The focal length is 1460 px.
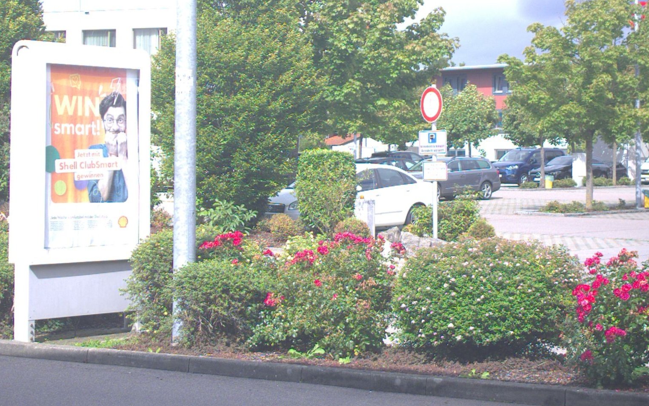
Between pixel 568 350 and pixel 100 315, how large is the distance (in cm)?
474

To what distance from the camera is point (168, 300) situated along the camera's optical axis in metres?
13.0

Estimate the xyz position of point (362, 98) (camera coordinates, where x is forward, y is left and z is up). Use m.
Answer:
(29.59, -0.77, 2.11)

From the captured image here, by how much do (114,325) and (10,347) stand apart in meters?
2.63

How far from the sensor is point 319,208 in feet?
81.5

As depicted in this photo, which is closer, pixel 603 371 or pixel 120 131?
pixel 603 371

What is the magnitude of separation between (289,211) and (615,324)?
19.4 meters

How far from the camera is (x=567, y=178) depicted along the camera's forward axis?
61.0m

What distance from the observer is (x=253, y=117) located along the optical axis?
2633 centimetres

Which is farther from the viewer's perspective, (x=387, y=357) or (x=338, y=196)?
(x=338, y=196)

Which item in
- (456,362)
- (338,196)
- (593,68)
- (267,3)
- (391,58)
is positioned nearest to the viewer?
(456,362)

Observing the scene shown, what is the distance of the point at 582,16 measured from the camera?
38.9m

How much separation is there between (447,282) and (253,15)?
17381 mm

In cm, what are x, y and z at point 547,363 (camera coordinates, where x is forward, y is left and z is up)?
(1060, -161, -115)

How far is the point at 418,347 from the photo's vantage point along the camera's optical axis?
10.9 metres

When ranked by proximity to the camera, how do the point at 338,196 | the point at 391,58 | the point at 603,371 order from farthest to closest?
the point at 391,58 → the point at 338,196 → the point at 603,371

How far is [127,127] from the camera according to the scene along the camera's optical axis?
13.7 meters

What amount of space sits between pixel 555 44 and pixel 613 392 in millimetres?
31660

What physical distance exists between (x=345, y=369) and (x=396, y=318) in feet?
2.49

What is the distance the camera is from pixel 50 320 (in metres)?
13.1

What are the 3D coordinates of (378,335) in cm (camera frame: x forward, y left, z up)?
(1074, -40, -97)

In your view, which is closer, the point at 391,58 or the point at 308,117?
the point at 308,117

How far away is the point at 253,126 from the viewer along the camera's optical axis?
26281mm
